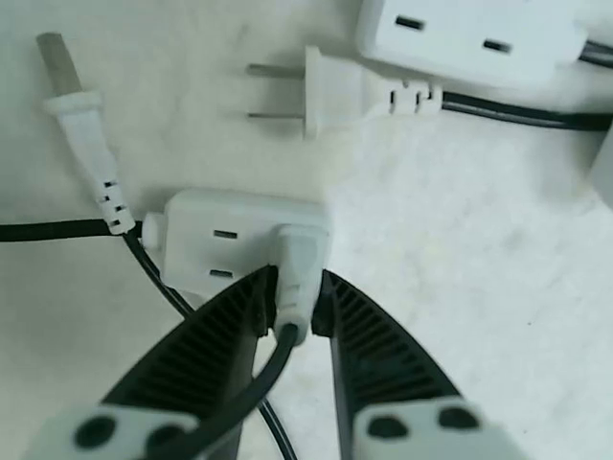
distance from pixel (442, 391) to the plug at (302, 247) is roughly 5.6 cm
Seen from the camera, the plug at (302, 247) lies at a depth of 12.6 cm.
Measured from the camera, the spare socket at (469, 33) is 11.1 cm away.
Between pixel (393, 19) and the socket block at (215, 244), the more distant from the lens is the socket block at (215, 244).
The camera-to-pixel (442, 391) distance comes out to 8.4 cm.
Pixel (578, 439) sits 17.8 cm from the camera.
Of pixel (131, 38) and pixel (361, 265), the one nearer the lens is pixel (131, 38).
